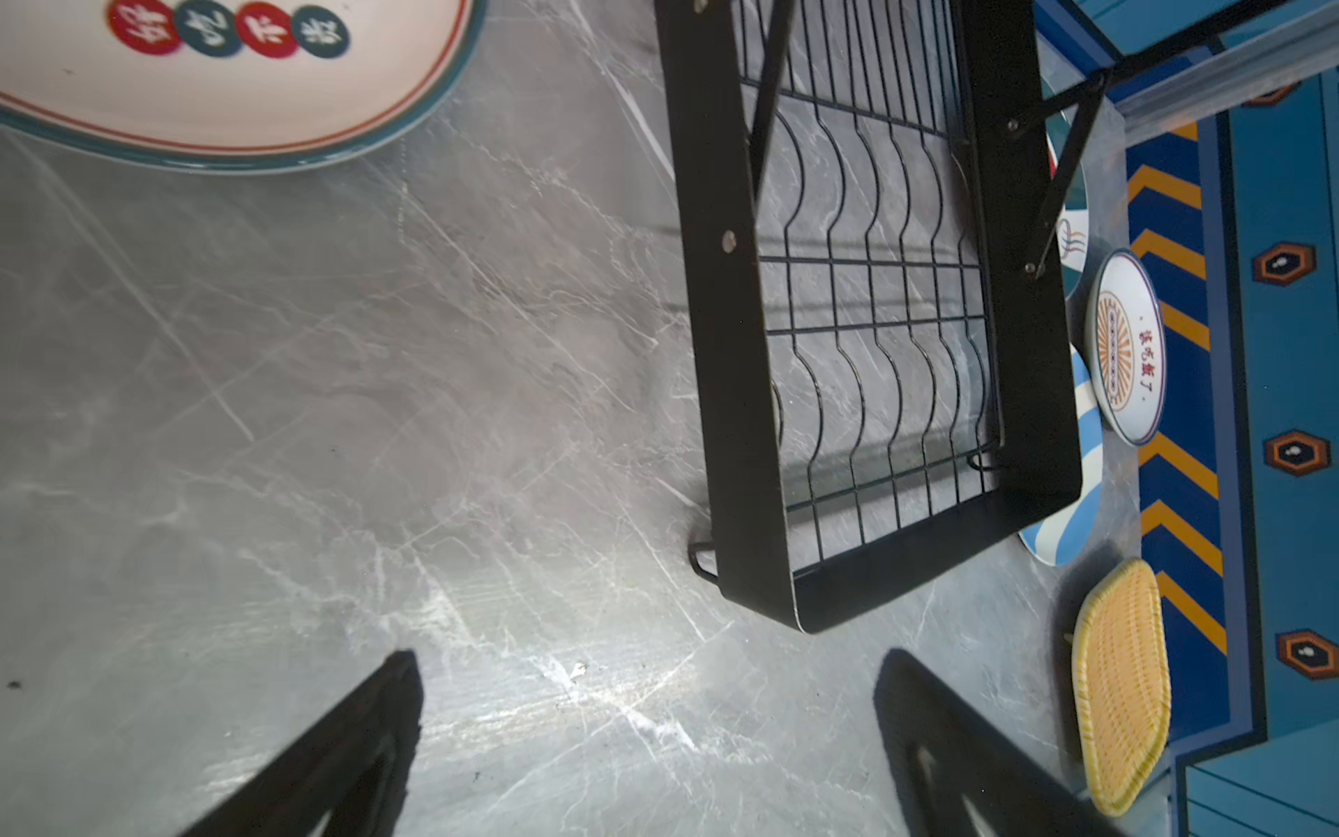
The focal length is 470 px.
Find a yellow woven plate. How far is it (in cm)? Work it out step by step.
Pixel: (1123, 681)
Endpoints: (1109, 574), (1135, 799)
Size in pixels = √((1135 - 1109)² + (799 - 574)²) = 226 px
Physical size ≈ 20.8 cm
Distance from the camera = focal length × physical size / size in pixels = 470 × 20.8 / 226 = 43.3 cm
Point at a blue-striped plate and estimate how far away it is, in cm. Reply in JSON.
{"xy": [1057, 538], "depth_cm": 44.0}
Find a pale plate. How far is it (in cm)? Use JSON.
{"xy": [1123, 341], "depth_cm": 53.9}
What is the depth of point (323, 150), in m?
0.16
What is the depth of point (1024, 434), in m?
0.35
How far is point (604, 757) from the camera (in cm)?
22.3
